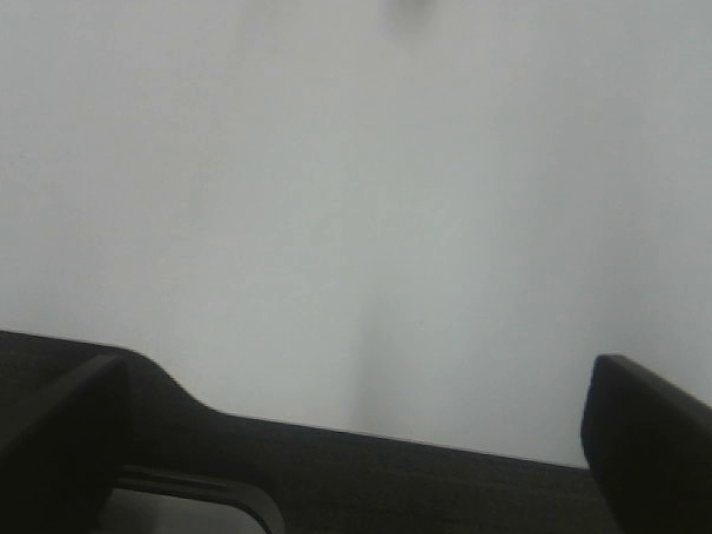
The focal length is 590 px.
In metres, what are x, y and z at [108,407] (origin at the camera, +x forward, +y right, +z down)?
(0.103, -0.042, 0.024)

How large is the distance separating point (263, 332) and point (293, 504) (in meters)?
0.083

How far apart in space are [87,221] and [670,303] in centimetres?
30.7

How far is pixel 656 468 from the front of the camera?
94 millimetres

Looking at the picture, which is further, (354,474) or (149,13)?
(149,13)

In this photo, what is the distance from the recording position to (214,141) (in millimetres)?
318

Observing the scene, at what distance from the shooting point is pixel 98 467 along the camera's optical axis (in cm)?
10.0

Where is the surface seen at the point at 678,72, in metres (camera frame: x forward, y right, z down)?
(0.330, 0.182, -0.110)

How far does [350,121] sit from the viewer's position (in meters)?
0.321

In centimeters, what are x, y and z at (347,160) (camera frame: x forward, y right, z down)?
(31.8, -0.5, -5.8)

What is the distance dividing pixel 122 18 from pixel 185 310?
17.0 cm

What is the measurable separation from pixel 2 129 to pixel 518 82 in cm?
28.2

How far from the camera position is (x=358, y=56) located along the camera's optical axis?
1.075ft

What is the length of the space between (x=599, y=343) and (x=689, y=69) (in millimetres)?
165

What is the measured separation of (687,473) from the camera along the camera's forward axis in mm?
85

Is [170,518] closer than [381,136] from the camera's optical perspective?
Yes

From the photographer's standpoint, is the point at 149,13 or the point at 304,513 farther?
the point at 149,13

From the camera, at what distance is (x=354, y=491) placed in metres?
0.288

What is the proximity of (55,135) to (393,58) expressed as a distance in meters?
0.188

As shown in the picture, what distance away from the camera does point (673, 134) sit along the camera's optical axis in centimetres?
32.4

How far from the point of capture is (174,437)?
0.292 m
